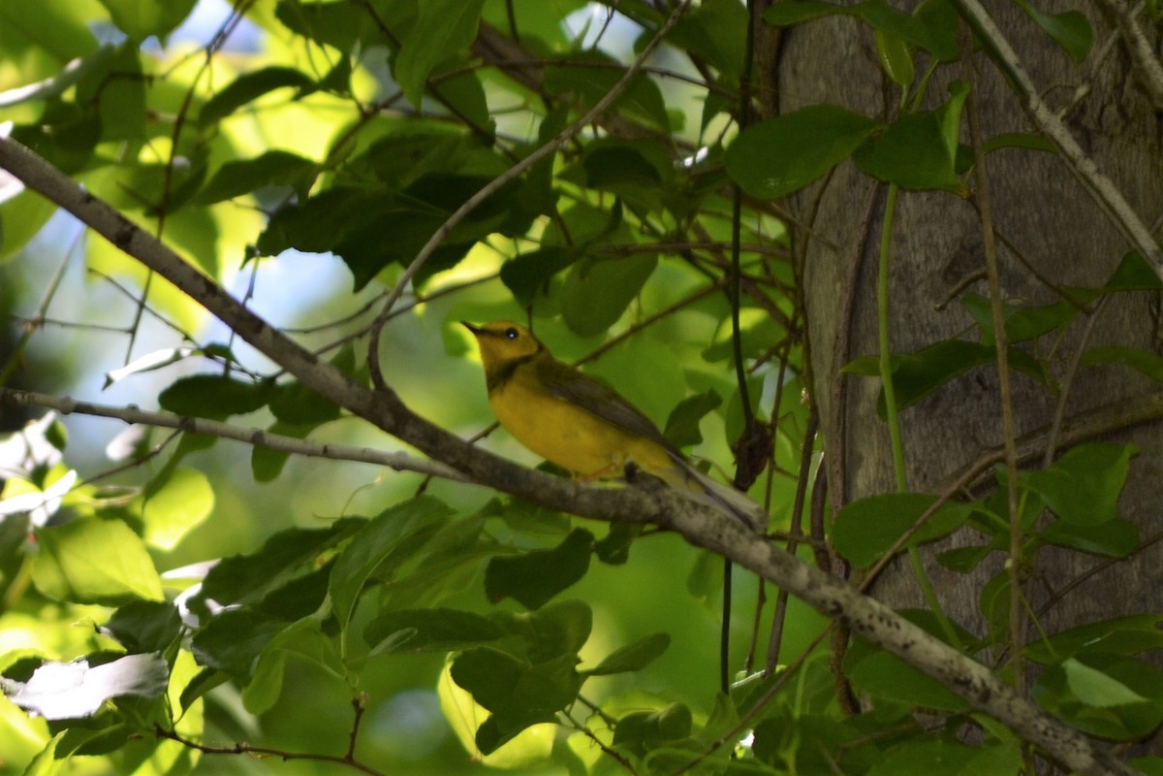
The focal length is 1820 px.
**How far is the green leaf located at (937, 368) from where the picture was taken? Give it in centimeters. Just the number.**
76.6

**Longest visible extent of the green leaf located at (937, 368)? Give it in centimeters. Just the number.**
7.8

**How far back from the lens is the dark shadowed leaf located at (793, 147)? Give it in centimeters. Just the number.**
73.2

